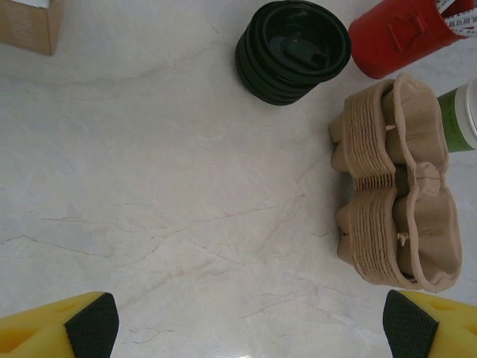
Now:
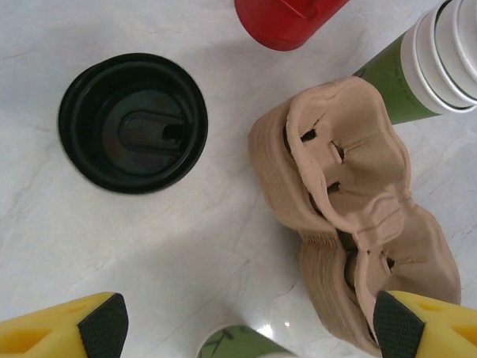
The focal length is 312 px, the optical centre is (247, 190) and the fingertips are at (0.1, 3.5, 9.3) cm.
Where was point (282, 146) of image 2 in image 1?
[380, 101]
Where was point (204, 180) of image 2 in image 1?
[296, 122]
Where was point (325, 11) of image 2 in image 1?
[416, 53]
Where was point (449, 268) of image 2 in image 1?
[456, 246]
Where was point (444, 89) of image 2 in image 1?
out of view
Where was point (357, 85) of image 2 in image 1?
[430, 93]
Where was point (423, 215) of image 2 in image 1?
[449, 197]
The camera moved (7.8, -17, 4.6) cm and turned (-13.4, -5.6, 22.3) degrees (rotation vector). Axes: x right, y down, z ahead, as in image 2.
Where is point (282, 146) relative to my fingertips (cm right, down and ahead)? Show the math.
Same point in image 1: (380, 101)
Lens distortion: small
Without the rotation = (380, 101) rotated by (13.4, 5.6, -22.3) degrees = (369, -51)
Disparity in y = -51 - 146 = -197 px
Pixels from centre = -51 - 190 = -241 px
Depth = (focal length * move down - pixels from centre * move ahead) / disparity = (312 * (-17) - (-241) * 4.6) / (-197) = (-5304 - (-1108.6)) / (-197) = -4195.4 / (-197) = 21.3 cm
Right of the camera = (x - centre x) * depth / focal length = (282 - 247) * 21.3 / 312 = 2.4 cm
Down from the camera = (y - centre y) * depth / focal length = (146 - 190) * 21.3 / 312 = -3.0 cm
From the fingertips = (right, down, depth) - fingertips = (2.4, -3.0, 21.3) - (0.1, 3.5, 9.3) = (2.3, -6.5, 12.0) cm
Would closing now pinch that exact spot? no
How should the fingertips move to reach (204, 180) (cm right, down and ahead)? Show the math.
Same point in image 1: (296, 122)
Lens distortion: small
Without the rotation = (296, 122) rotated by (13.4, 5.6, -22.3) degrees = (285, 18)
Disparity in y = 18 - 180 = -162 px
Pixels from centre = 18 - 190 = -172 px
Depth = (focal length * move down - pixels from centre * move ahead) / disparity = (312 * (-17) - (-172) * 4.6) / (-162) = (-5304 - (-791.2)) / (-162) = -4512.8 / (-162) = 27.9 cm
Right of the camera = (x - centre x) * depth / focal length = (204 - 247) * 27.9 / 312 = -3.8 cm
Down from the camera = (y - centre y) * depth / focal length = (180 - 190) * 27.9 / 312 = -0.9 cm
From the fingertips = (right, down, depth) - fingertips = (-3.8, -0.9, 27.9) - (0.1, 3.5, 9.3) = (-3.9, -4.4, 18.6) cm
Would closing now pinch that exact spot? no
